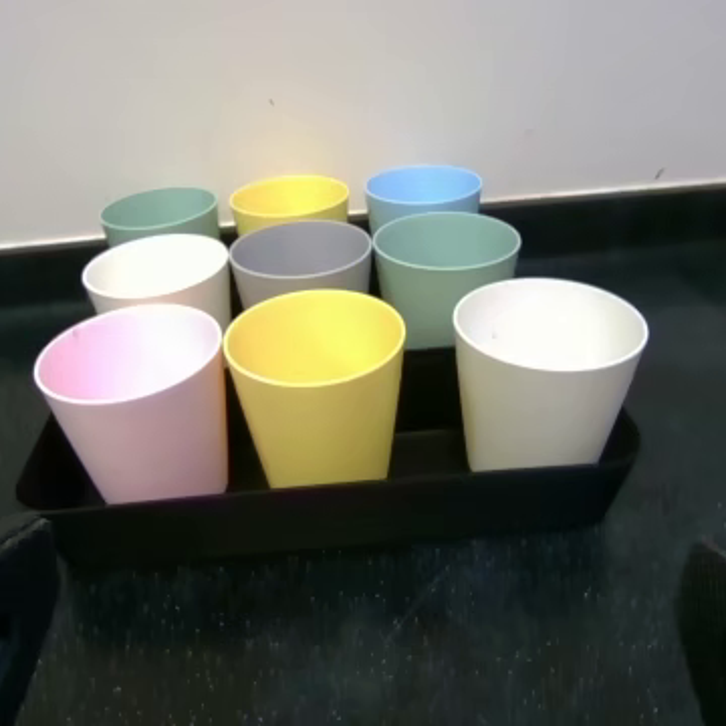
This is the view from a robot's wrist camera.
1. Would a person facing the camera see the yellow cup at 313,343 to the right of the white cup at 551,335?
yes
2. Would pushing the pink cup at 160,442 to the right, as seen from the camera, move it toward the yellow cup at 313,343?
yes
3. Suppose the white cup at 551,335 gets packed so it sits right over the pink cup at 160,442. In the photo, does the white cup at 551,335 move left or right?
left
